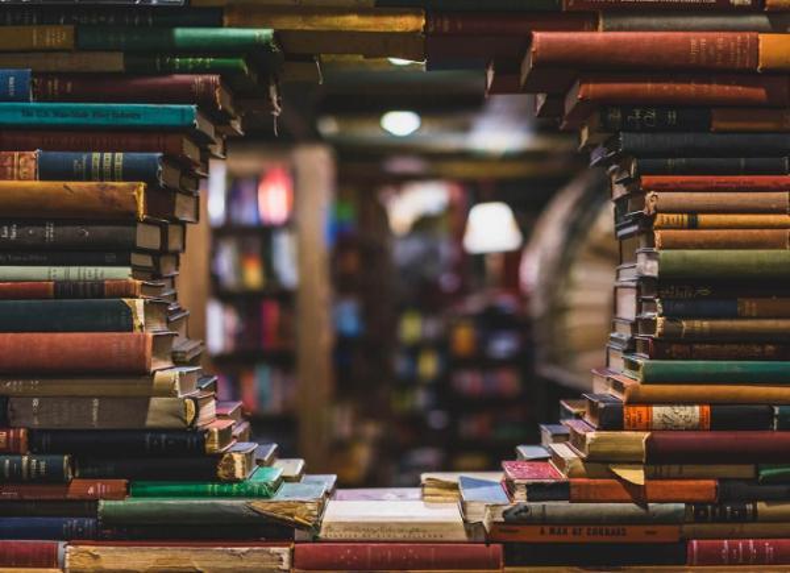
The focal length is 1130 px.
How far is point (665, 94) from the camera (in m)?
1.180
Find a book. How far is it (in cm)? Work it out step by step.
Pixel: (134, 441)
Endpoints: (24, 444), (232, 439)
Apparent span = √((232 - 24)² + (444 - 439)²) = 208 px
Actual span ≈ 21.3 cm
Depth = focal length · actual span / apparent span = 1130 · 21.3 / 208 = 115.7 cm
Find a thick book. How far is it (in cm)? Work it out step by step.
Pixel: (108, 412)
Endpoints: (8, 412), (213, 412)
Apparent span = 213 - 8 = 205 px
Actual span ≈ 20.9 cm
Depth = focal length · actual span / apparent span = 1130 · 20.9 / 205 = 115.2 cm
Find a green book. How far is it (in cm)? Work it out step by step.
Pixel: (177, 40)
Endpoints: (77, 37), (277, 45)
Apparent span = √((277 - 77)² + (45 - 37)²) = 200 px
Actual span ≈ 20.6 cm
Depth = focal length · actual span / apparent span = 1130 · 20.6 / 200 = 116.4 cm
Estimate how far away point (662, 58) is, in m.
1.170
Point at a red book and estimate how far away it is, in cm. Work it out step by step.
Pixel: (672, 91)
Endpoints: (566, 96), (788, 88)
Apparent span = √((788 - 566)² + (96 - 88)²) = 222 px
Actual span ≈ 23.1 cm
Depth = focal length · actual span / apparent span = 1130 · 23.1 / 222 = 117.6 cm
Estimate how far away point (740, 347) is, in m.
1.181
